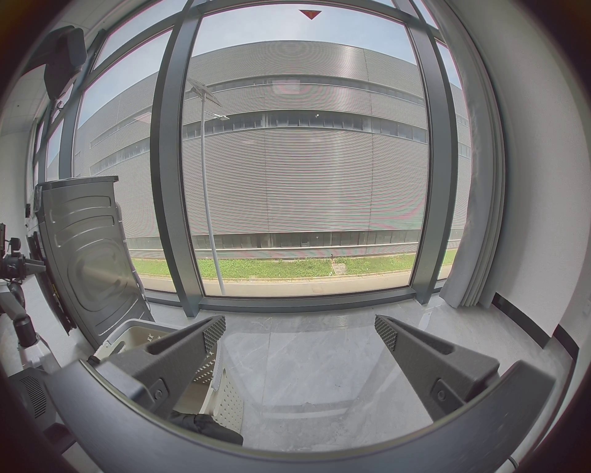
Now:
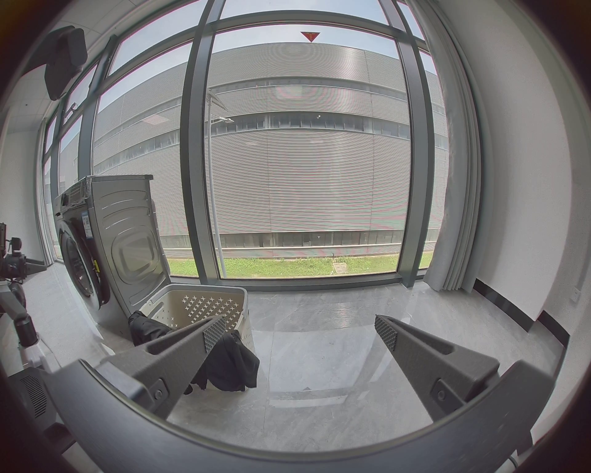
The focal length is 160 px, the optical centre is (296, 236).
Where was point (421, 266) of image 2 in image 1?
[439, 277]
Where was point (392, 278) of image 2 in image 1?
[405, 293]
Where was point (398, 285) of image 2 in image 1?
[411, 301]
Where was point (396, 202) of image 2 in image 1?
[413, 206]
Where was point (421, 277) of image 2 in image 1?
[437, 291]
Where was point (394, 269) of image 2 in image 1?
[406, 280]
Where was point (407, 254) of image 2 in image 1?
[423, 265]
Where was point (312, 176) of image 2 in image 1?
[314, 173]
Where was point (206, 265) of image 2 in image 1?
[185, 283]
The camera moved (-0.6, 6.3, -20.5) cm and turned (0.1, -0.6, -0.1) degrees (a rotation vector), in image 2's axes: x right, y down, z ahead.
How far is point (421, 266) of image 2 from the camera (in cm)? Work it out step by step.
Match in image 1: (439, 277)
Lens distortion: too large to triangulate
Estimated depth ≈ 109.9 cm
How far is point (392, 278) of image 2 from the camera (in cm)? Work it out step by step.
Match in image 1: (405, 293)
Lens distortion: too large to triangulate
Estimated depth ≈ 110.1 cm
